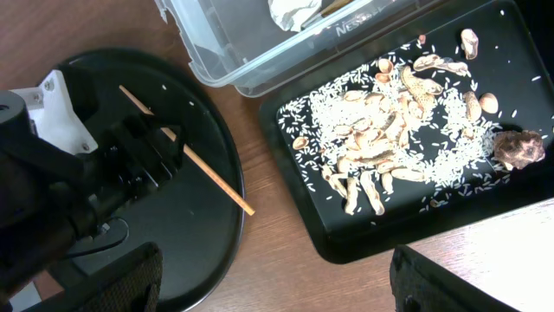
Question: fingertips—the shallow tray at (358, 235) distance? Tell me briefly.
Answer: approx 9.5 inches

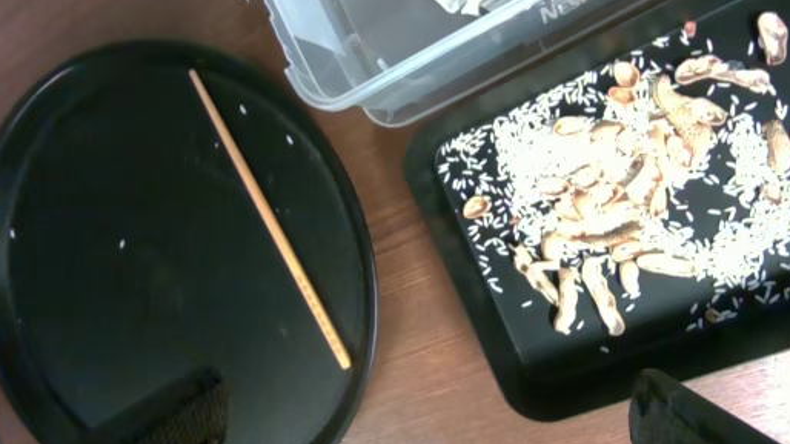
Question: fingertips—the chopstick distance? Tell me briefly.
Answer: approx 11.9 inches

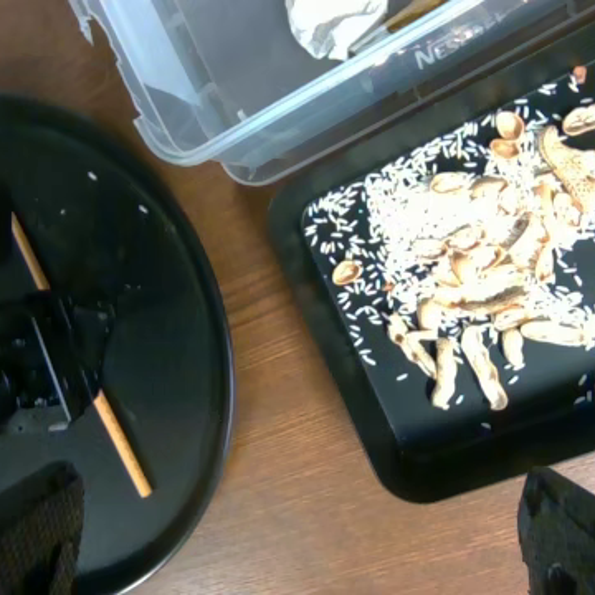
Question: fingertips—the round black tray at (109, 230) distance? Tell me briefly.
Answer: approx 11.6 inches

